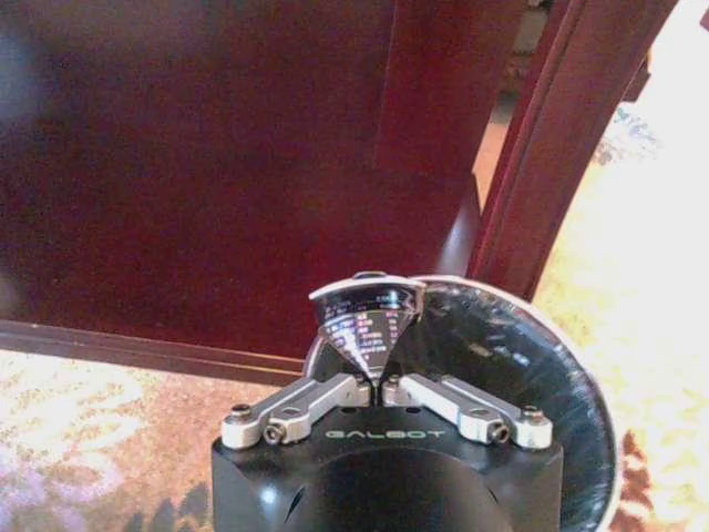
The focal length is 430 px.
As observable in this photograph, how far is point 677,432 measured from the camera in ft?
1.967

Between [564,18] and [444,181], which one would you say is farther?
[444,181]

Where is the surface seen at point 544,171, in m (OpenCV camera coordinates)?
(0.175, -0.088, 0.385)

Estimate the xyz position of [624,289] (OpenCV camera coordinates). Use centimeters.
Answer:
(49.8, 3.7, 77.7)

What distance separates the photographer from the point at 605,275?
0.800 meters

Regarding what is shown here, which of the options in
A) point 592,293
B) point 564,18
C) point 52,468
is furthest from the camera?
point 592,293

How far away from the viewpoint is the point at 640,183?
1016mm

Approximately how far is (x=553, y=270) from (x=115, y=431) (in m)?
0.744

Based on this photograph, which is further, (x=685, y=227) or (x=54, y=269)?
(x=685, y=227)

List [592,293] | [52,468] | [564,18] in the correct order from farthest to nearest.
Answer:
[592,293], [52,468], [564,18]

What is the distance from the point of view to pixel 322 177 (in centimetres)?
79.9

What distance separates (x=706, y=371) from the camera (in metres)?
0.672

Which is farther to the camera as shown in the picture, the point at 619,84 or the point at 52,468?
the point at 52,468

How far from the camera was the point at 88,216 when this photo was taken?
0.690m

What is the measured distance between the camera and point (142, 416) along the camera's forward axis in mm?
555

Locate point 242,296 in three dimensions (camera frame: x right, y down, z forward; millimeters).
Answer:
(-148, 38, 603)

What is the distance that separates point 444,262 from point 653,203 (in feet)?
2.058

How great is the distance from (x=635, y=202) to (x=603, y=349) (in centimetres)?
46.3

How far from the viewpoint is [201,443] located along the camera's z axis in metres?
0.537

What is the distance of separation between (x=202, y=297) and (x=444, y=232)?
396mm

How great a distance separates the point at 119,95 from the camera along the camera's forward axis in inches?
30.24

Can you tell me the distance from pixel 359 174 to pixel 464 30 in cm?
29.1

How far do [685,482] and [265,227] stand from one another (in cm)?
67.9
